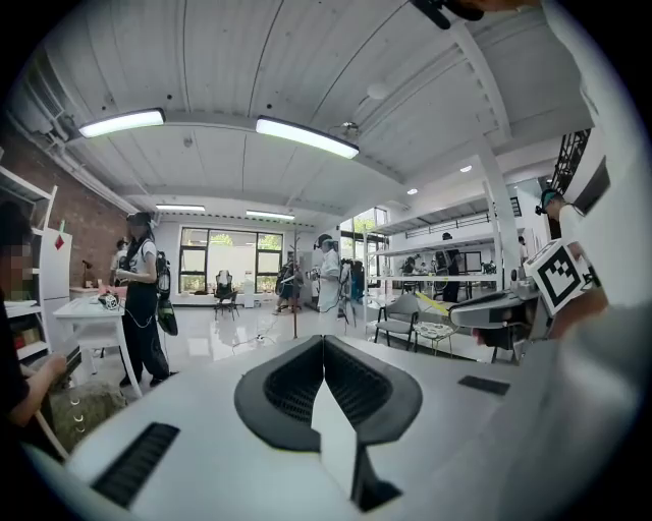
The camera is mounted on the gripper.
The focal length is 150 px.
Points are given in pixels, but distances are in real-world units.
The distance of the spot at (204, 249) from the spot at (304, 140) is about 15.2 feet.
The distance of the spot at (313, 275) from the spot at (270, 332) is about 5.6 feet.
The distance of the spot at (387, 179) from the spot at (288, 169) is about 5.7 feet.
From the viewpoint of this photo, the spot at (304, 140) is 4.6 feet away.
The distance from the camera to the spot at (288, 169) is 8.0 feet.
